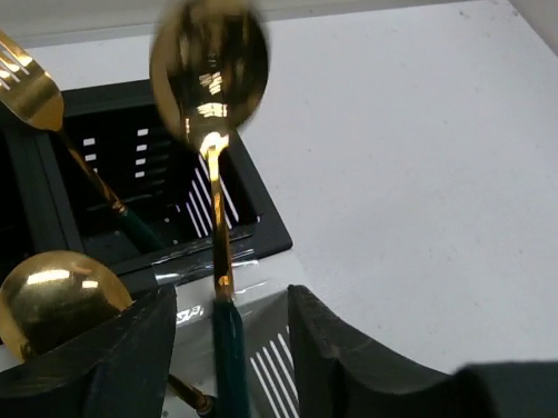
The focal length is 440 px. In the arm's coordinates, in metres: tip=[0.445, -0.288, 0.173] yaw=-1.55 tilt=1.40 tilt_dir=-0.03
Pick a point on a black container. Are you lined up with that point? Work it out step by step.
Black container: pixel (40, 206)
Where the gripper would land, going straight down: (212, 321)
Error right in the picture ~ -0.072 m
Error up in the picture ~ 0.040 m
Picture right, in the arm's axes = (cos(yaw), sin(yaw)) = (cos(-1.55), sin(-1.55)) = (0.021, -1.000)
Picture up, in the arm's axes = (-sin(yaw), cos(yaw)) = (1.000, 0.021)
Move = error right * picture right + error up * picture up = -0.072 * (0.021, -1.000) + 0.040 * (1.000, 0.021) = (0.038, 0.073) m
New position = tip + move = (0.445, -0.288) + (0.038, 0.073) = (0.483, -0.215) m
Distance to move = sqrt(0.038**2 + 0.073**2) = 0.082 m
Lined up (within 0.02 m)? 0.082 >= 0.02, so no
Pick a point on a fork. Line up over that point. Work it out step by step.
Fork: pixel (18, 81)
Where the gripper would land, going straight down: (212, 321)
Error right in the picture ~ -0.088 m
Error up in the picture ~ 0.087 m
Picture right, in the arm's axes = (cos(yaw), sin(yaw)) = (cos(-1.55), sin(-1.55)) = (0.021, -1.000)
Picture up, in the arm's axes = (-sin(yaw), cos(yaw)) = (1.000, 0.021)
Move = error right * picture right + error up * picture up = -0.088 * (0.021, -1.000) + 0.087 * (1.000, 0.021) = (0.085, 0.090) m
New position = tip + move = (0.445, -0.288) + (0.085, 0.090) = (0.530, -0.198) m
Distance to move = sqrt(0.085**2 + 0.090**2) = 0.124 m
Already lined up (within 0.02 m)? 0.124 >= 0.02, so no
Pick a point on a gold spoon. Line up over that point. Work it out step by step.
Gold spoon: pixel (58, 295)
Where the gripper would land, going straight down: (212, 321)
Error right in the picture ~ -0.054 m
Error up in the picture ~ -0.005 m, ignoring height (the point only appears above the landing spot because of the viewpoint)
Picture right, in the arm's axes = (cos(yaw), sin(yaw)) = (cos(-1.55), sin(-1.55)) = (0.021, -1.000)
Picture up, in the arm's axes = (-sin(yaw), cos(yaw)) = (1.000, 0.021)
Move = error right * picture right + error up * picture up = -0.054 * (0.021, -1.000) + (-0.005) * (1.000, 0.021) = (-0.006, 0.054) m
New position = tip + move = (0.445, -0.288) + (-0.006, 0.054) = (0.439, -0.234) m
Distance to move = sqrt((-0.006)**2 + 0.054**2) = 0.054 m
Already lined up (within 0.02 m)? 0.054 >= 0.02, so no
